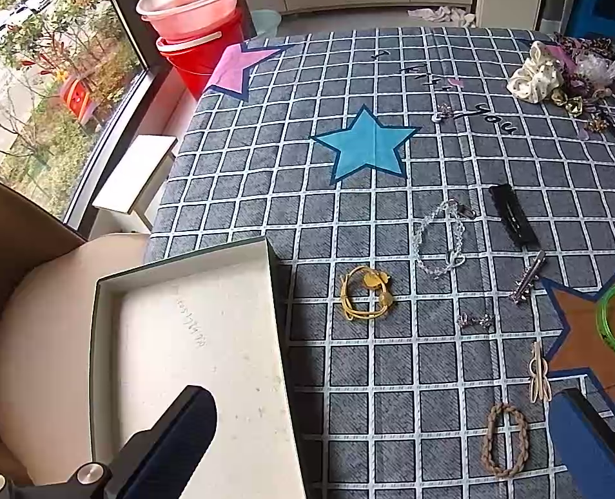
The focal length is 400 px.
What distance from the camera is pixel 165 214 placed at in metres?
0.479

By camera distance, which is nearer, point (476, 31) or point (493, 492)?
point (493, 492)

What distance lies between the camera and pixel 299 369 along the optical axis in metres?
0.350

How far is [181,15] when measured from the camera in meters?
1.119

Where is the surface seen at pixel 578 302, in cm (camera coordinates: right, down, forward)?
(26.0, 5.0, 31.8)

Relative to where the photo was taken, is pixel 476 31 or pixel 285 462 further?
pixel 476 31

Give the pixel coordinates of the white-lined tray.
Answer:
(273, 338)

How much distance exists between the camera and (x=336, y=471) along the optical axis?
0.297 meters

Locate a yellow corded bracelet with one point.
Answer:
[367, 294]

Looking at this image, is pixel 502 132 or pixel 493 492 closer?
pixel 493 492

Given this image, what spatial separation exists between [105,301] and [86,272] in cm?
27.9

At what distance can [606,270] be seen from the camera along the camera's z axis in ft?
1.070

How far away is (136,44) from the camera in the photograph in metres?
1.344

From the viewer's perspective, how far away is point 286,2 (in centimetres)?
163.6

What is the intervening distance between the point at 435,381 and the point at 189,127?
0.477 meters

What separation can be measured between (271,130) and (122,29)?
124.4 cm

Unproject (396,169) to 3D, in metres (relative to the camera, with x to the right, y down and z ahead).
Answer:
(0.099, -0.093, 0.442)

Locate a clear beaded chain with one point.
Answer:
[440, 237]

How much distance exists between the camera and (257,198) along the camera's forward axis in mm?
459

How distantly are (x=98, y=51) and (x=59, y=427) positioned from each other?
1.235 meters
